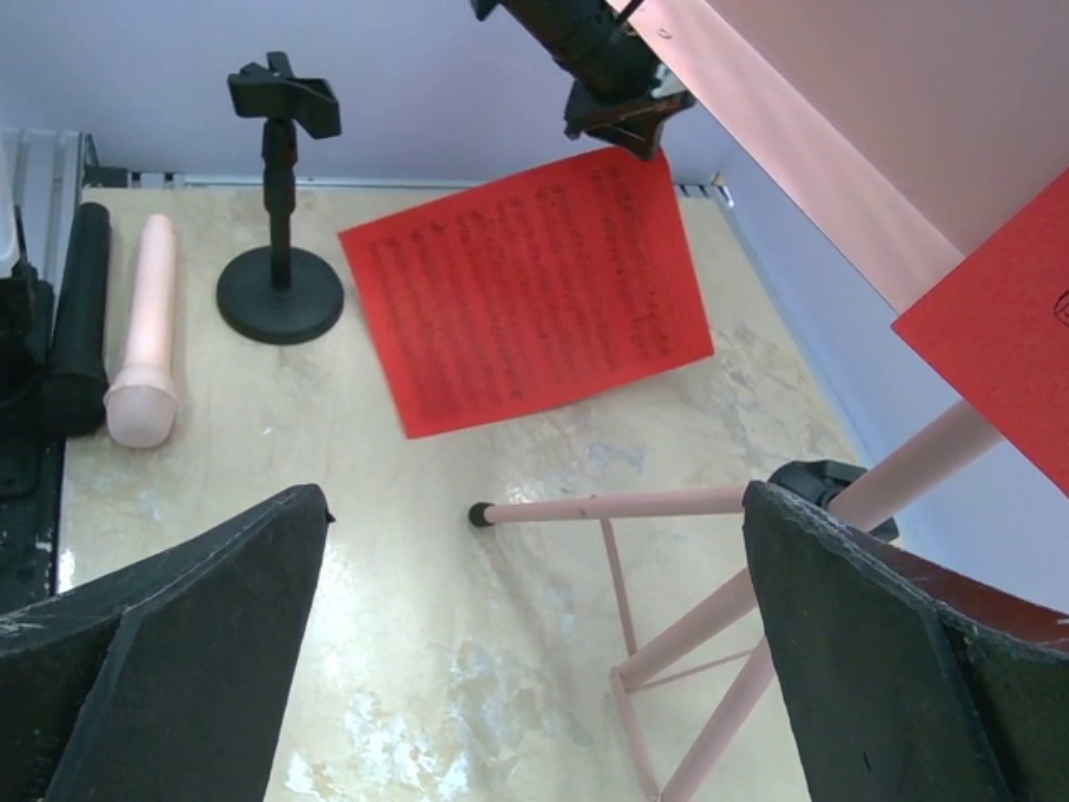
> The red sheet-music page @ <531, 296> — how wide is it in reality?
20.3 cm.
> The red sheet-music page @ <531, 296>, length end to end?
28.7 cm.
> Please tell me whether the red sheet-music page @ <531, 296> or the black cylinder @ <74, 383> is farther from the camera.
The red sheet-music page.
